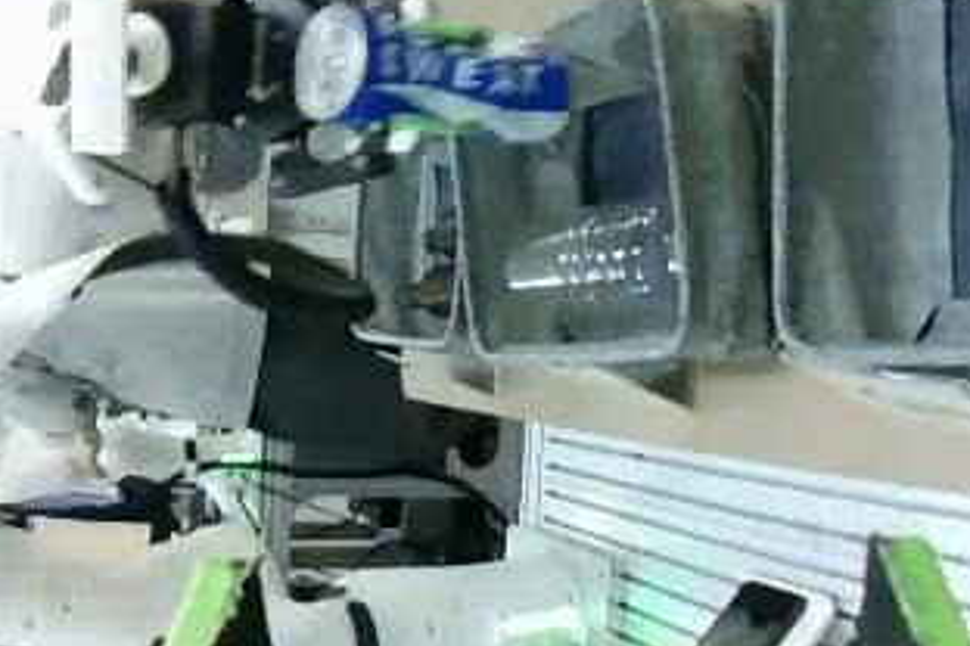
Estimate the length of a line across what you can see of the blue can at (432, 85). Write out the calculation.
True size ≈ 4.8 cm
Opposite edges: (426, 127), (442, 26)
Size in pixels = √((442 − 426)² + (127 − 26)²) = 102 px
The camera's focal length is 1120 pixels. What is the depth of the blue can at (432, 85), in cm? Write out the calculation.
Distance = focal length × true size ÷ size in pixels = 1120 × 4.8 ÷ 102 = 52.7 cm
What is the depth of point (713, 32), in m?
0.638
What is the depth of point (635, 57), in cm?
72.7
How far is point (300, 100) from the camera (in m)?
0.542
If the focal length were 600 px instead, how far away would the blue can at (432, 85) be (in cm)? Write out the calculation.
Distance = focal length × true size ÷ size in pixels = 600 × 4.8 ÷ 102 = 28.2 cm
